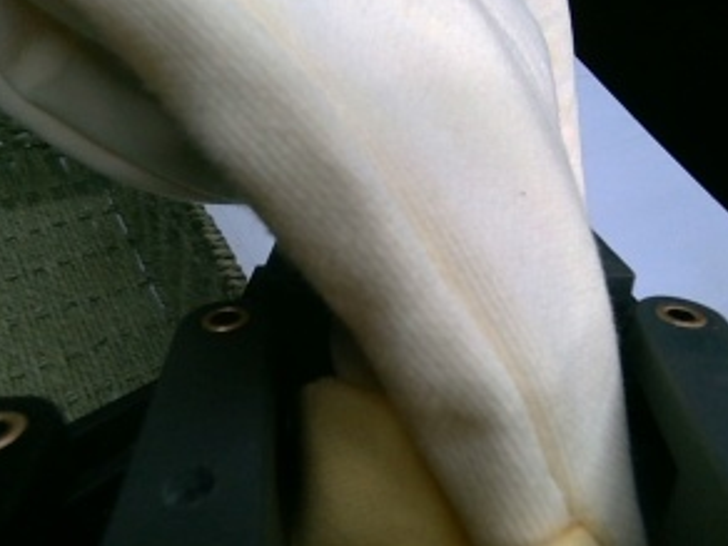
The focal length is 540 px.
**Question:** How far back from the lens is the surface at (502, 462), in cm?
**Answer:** roughly 6.1 cm

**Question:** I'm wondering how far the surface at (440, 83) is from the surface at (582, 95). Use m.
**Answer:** roughly 0.604 m

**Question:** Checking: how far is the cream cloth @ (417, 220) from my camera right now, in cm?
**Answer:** roughly 6.1 cm

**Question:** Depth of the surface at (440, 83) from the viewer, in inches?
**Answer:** roughly 2.6 in

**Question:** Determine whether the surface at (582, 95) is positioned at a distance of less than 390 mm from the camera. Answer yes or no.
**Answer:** no

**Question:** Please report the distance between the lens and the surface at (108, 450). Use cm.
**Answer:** roughly 7.4 cm

